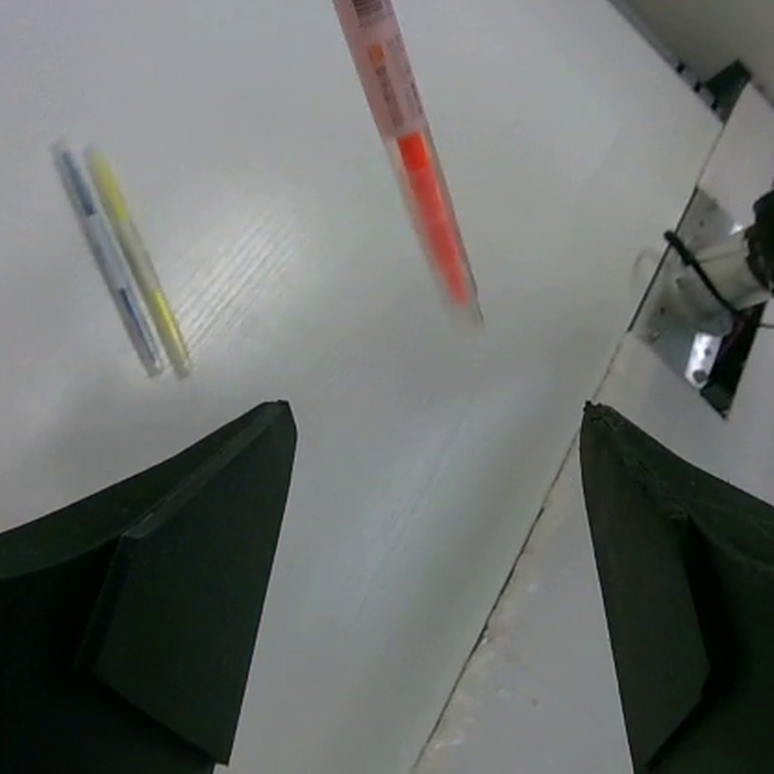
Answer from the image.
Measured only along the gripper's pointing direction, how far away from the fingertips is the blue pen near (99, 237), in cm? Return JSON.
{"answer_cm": 24.0}
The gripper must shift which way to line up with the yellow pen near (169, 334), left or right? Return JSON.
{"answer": "left"}
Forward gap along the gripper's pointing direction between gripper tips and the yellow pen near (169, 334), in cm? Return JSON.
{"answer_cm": 19.9}
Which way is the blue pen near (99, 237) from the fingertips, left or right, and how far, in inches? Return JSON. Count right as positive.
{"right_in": -8.2}
